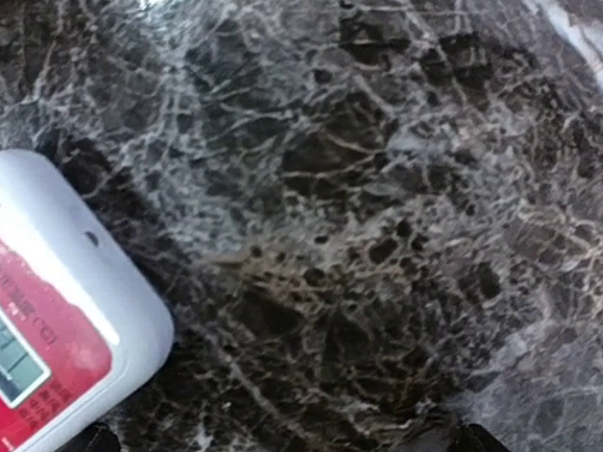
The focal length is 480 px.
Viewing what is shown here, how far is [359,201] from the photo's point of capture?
90 mm

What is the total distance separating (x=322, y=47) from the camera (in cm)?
8.6

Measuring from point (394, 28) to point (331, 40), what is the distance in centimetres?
1.2

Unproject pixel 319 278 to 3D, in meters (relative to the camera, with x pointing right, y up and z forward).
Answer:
(0.004, -0.010, 0.093)

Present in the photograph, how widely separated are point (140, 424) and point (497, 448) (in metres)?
0.077

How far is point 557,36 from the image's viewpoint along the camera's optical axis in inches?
3.30

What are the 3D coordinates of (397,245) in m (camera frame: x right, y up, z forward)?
(0.018, -0.004, 0.092)

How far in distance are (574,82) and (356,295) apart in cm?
6.2

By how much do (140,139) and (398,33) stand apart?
0.054 metres

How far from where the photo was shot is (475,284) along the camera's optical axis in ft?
0.303

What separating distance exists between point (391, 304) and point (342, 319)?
1.0cm

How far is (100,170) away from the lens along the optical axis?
91mm

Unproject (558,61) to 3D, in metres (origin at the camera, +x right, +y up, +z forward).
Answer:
(0.052, 0.033, 0.085)

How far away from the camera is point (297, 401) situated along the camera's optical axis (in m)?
0.098

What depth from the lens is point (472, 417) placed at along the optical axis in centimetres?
9.7

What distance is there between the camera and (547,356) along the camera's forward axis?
9.4 centimetres

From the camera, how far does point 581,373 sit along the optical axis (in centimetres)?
9.5

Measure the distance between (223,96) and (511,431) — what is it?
0.314ft
